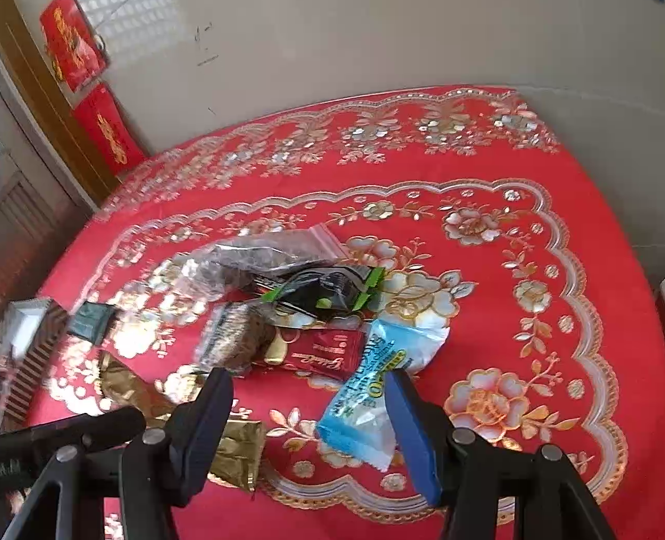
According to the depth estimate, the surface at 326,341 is 201 mm from the camera.
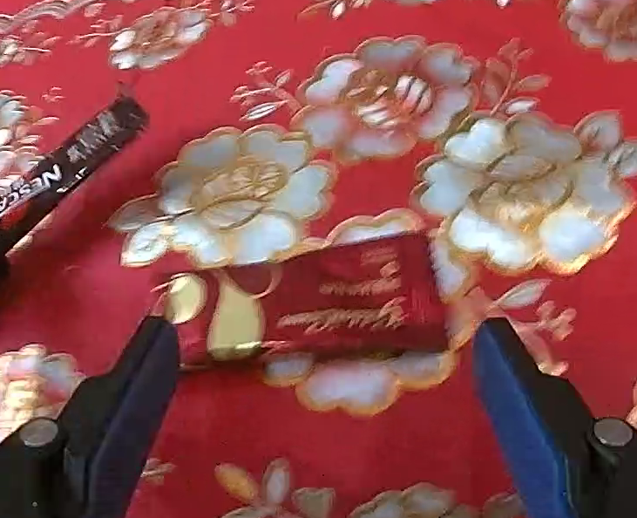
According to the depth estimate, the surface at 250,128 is 184 mm from the camera.
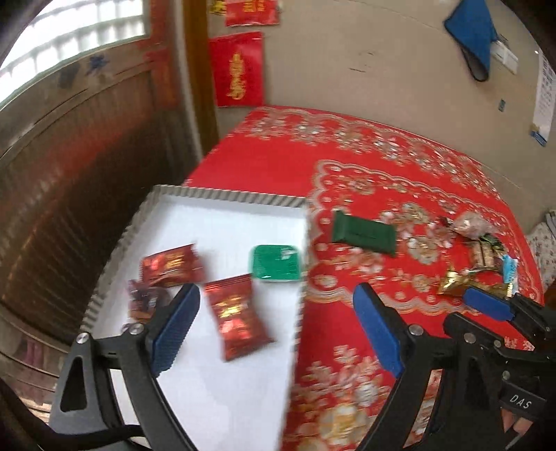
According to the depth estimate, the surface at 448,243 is 266 mm from the camera.
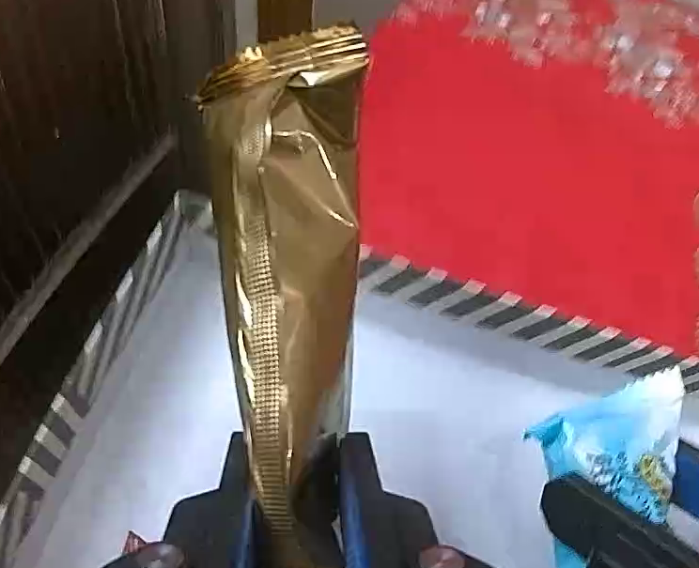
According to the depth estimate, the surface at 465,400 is 195 mm from the camera.
